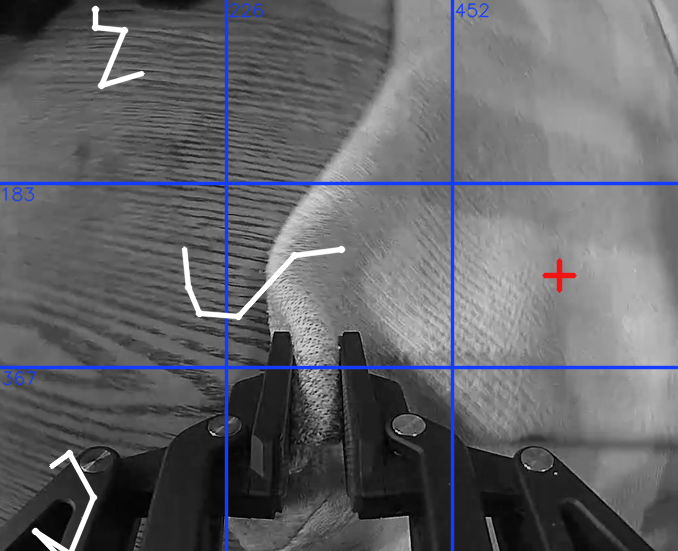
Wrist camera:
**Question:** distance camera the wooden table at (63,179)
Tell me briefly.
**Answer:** The camera is 14.5 cm from the wooden table at (63,179).

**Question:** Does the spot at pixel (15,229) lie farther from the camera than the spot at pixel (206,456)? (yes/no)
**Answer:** yes

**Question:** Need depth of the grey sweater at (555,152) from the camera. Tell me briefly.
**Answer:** Close to 16.2 cm.

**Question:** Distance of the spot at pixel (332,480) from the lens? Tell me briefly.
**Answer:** Close to 11.3 cm.

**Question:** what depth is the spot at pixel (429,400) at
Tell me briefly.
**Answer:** About 13.3 cm.

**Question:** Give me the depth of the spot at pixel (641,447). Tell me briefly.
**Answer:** It's about 14.7 cm away.

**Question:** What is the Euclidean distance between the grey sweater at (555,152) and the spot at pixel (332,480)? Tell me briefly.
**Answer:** It comes to 15.8 cm.

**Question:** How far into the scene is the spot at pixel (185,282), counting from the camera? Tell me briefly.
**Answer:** I'd say 14.6 cm.

